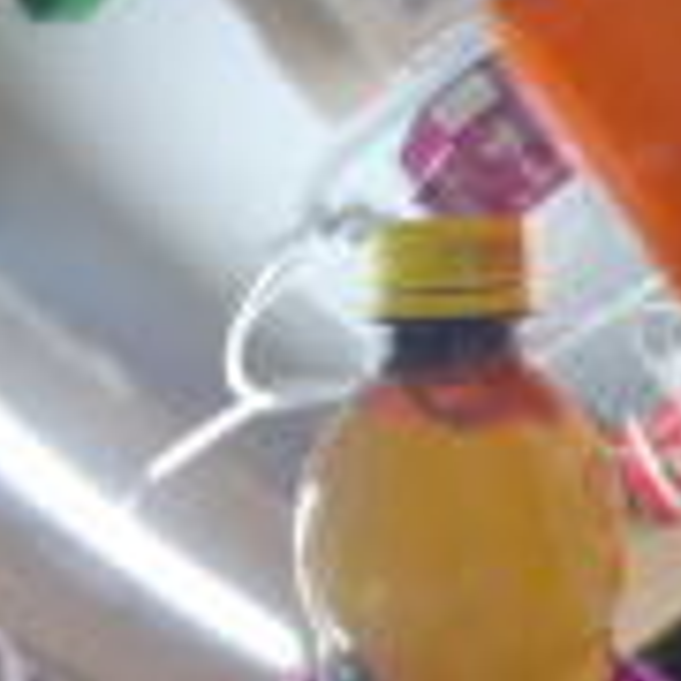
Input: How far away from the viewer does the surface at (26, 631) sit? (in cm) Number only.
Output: 31.8
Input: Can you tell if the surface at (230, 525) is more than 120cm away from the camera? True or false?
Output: False
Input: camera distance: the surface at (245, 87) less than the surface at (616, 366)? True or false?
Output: True
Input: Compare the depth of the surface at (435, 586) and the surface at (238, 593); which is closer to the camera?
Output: surface at (435, 586)
